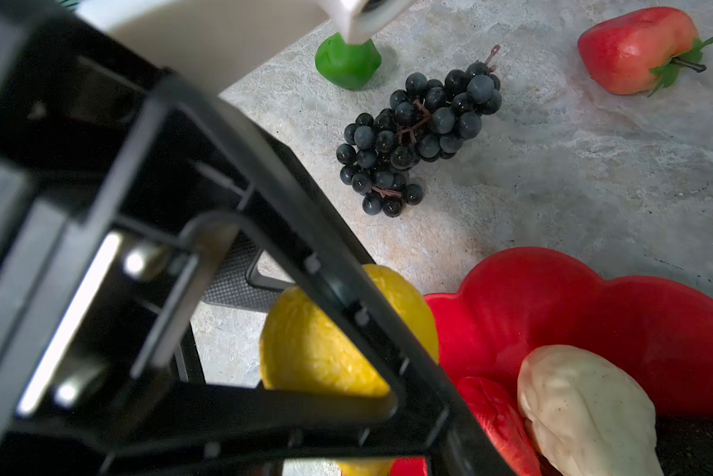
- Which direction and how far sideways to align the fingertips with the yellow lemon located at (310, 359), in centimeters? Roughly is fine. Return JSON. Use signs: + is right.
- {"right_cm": -1}
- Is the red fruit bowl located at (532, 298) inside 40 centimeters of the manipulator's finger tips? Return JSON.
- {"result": true}
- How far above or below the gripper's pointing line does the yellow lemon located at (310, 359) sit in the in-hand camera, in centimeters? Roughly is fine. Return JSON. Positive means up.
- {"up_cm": 3}
